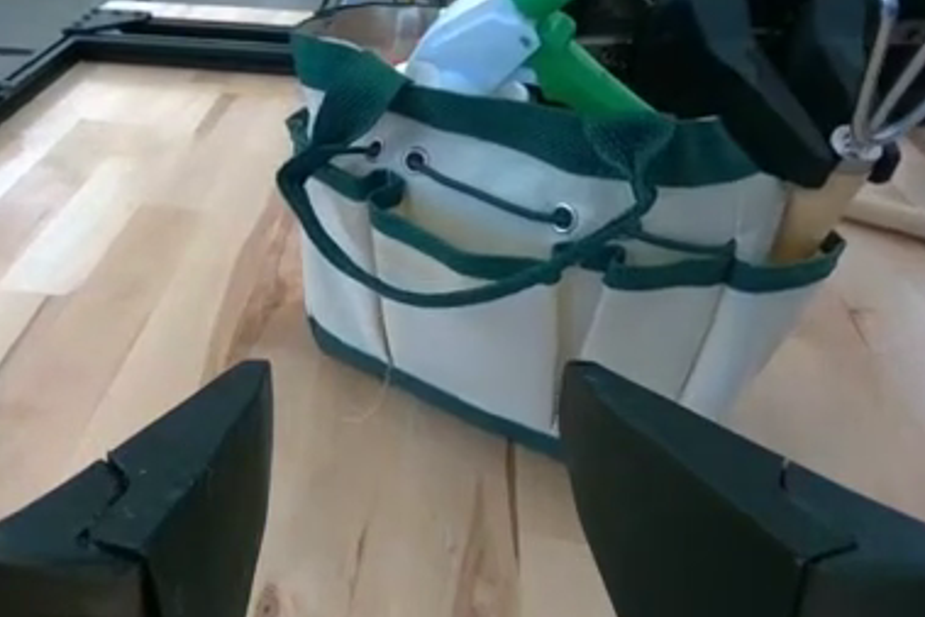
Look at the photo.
What is the separation between the fingertips and the green spray bottle @ <518, 25>? No need to be exact. Reply in plain English.
The fingertips are 15 cm from the green spray bottle @ <518, 25>.
